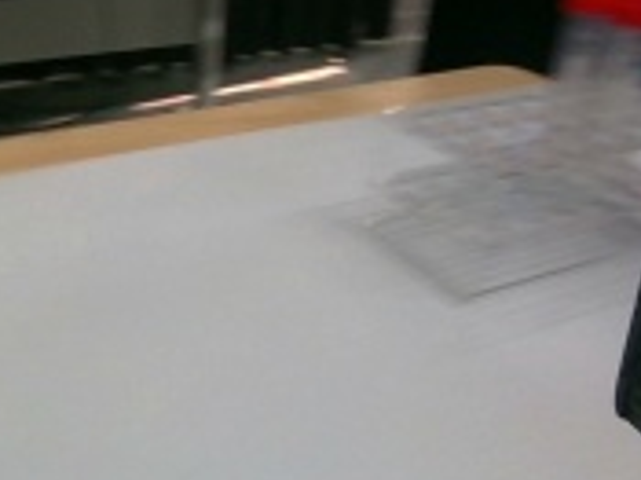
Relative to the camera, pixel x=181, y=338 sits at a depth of 13.7 inches.
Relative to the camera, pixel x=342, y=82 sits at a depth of 99.4 inches.
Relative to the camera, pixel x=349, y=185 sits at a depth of 19.8 inches.
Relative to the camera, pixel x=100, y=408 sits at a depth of 11.9 inches.
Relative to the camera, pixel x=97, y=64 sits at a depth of 91.6 inches.
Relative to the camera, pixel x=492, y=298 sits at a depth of 16.2 inches.
